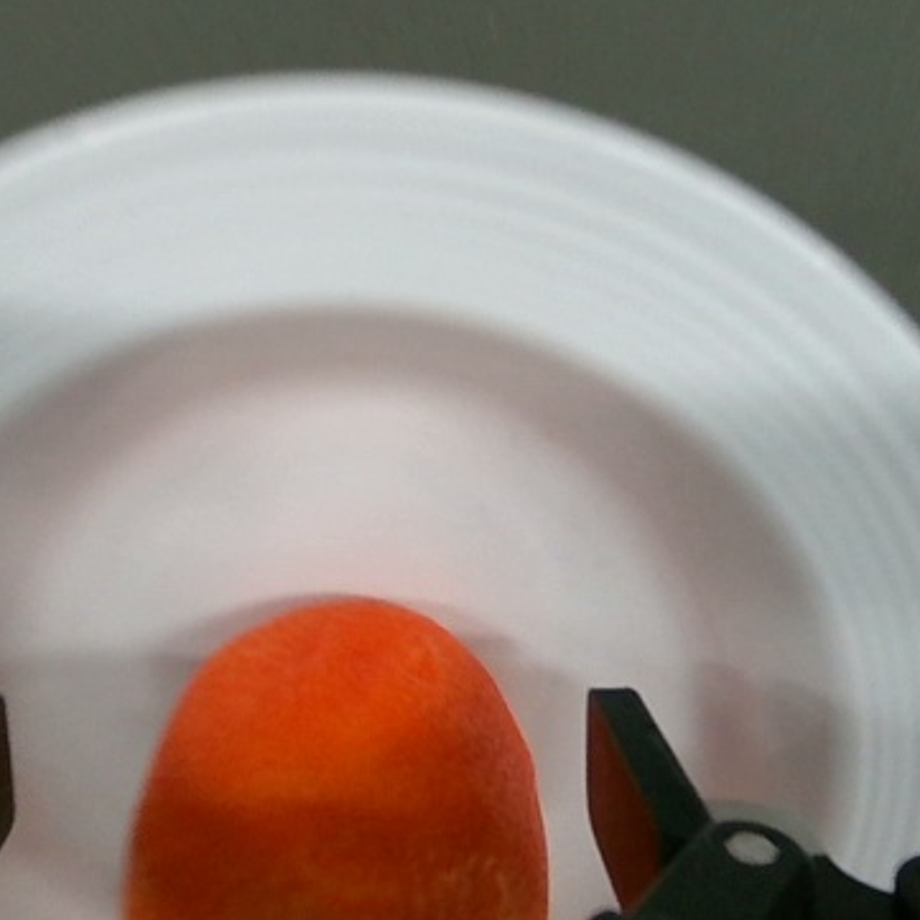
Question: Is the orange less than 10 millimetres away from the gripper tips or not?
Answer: no

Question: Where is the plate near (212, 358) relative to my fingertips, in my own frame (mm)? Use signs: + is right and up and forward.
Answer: [-13, 67, -4]

